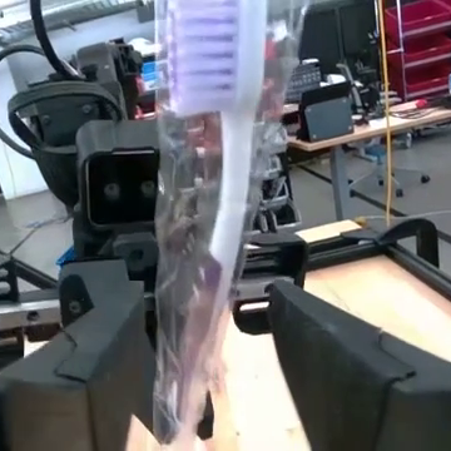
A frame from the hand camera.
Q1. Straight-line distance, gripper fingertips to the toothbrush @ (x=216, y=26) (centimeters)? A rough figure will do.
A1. about 7 cm

